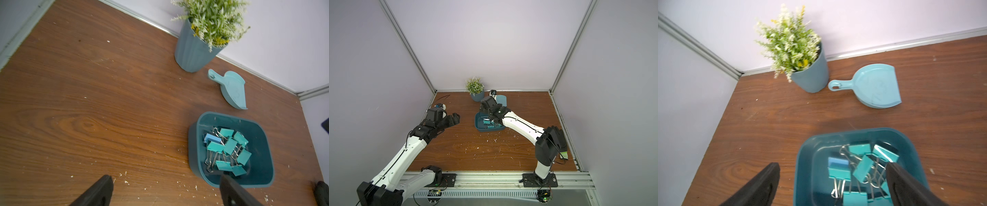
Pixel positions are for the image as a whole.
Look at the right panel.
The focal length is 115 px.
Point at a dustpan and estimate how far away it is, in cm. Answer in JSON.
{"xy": [876, 86], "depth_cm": 36.4}
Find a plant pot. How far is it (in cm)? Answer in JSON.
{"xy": [811, 78], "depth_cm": 33.7}
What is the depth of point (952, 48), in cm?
36.7
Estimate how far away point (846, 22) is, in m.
0.370
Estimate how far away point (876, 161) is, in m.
0.277
